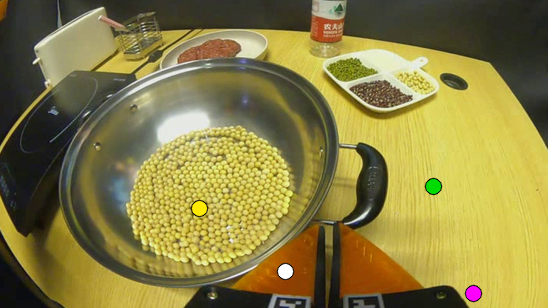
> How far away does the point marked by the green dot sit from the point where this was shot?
213 millimeters
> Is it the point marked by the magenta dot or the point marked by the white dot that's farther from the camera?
The point marked by the magenta dot
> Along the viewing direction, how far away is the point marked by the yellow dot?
213 millimeters
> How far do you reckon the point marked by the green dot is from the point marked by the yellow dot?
228 millimeters
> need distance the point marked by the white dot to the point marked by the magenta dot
182 millimeters
